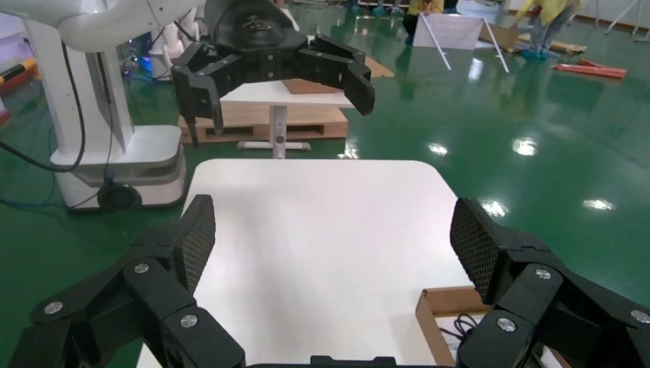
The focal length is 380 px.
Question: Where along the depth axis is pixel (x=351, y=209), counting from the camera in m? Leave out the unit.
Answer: 0.78

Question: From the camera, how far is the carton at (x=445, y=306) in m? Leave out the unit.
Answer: 0.56

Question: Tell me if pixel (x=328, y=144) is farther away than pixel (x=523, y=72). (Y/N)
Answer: N

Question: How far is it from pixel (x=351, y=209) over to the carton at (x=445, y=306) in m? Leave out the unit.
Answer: 0.29

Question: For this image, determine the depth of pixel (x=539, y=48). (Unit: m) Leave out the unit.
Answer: 4.93

